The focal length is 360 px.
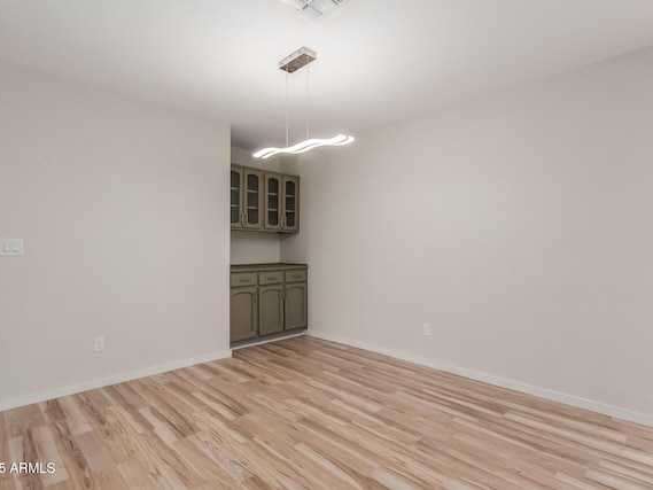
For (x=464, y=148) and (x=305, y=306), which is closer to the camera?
(x=464, y=148)

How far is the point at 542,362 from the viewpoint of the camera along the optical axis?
292 cm

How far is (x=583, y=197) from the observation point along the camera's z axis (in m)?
2.71

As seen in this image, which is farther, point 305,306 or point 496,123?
point 305,306

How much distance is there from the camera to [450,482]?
6.11 feet

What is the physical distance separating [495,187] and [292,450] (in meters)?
2.70

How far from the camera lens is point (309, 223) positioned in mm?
5084

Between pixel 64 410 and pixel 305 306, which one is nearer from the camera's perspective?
pixel 64 410

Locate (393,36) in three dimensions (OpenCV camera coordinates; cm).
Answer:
(45, -140, 240)

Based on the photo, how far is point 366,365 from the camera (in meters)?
3.74

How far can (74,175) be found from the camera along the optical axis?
3.14 meters

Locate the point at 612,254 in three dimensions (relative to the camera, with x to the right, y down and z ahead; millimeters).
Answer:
(2123, 68, 2580)

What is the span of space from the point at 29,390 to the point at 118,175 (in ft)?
6.21

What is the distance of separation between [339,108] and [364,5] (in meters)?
1.58

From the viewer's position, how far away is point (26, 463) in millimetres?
2127

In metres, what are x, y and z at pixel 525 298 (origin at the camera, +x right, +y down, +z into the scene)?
(1.72, 0.47, 3.04)

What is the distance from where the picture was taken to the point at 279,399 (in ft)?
9.56

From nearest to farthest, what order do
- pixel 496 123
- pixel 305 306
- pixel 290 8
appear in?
pixel 290 8 < pixel 496 123 < pixel 305 306

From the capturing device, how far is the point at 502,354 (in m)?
3.17

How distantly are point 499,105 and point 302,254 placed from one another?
3094 millimetres

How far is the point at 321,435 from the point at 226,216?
2.65 metres

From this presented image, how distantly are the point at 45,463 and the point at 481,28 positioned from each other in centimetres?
372

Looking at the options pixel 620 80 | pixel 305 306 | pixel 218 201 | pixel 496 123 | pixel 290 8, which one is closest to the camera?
pixel 290 8
